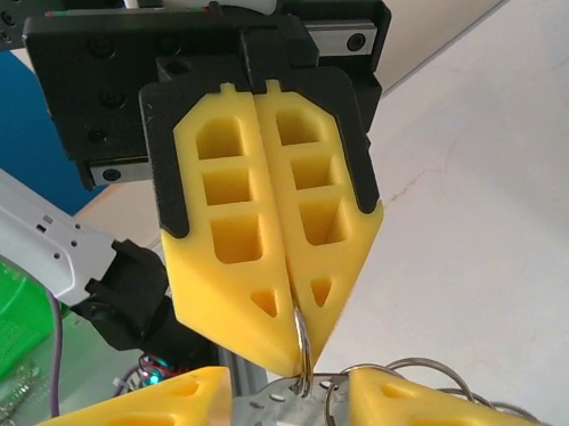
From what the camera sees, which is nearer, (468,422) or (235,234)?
(468,422)

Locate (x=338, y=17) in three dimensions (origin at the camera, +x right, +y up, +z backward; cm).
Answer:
(1.6, 5.9, -13.8)

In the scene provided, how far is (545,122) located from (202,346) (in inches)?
15.78

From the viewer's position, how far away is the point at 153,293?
1.431ft

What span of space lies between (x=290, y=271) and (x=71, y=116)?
0.076 metres

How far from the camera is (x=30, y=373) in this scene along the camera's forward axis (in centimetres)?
72.6

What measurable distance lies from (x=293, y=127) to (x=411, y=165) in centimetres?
39.9

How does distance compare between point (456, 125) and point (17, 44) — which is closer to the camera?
point (17, 44)

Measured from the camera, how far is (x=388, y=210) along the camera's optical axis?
461mm

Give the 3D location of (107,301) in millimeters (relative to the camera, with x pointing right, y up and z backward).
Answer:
(-160, -80, -402)

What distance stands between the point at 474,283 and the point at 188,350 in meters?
0.291

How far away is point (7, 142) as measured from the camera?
0.647 meters

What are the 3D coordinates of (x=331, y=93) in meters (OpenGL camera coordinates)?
(0.012, 0.029, -0.112)

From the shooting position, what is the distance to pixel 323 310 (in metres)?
0.094

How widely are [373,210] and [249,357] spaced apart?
0.044 m

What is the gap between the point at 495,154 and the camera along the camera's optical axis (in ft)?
1.380

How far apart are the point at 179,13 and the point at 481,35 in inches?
22.40

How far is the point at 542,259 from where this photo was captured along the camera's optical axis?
320 mm

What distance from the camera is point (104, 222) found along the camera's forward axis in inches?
29.27

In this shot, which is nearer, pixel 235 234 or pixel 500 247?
pixel 235 234

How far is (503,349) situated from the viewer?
0.963ft

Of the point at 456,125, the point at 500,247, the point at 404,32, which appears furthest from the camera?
the point at 404,32

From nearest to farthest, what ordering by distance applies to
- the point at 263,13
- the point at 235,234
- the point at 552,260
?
the point at 235,234 < the point at 263,13 < the point at 552,260
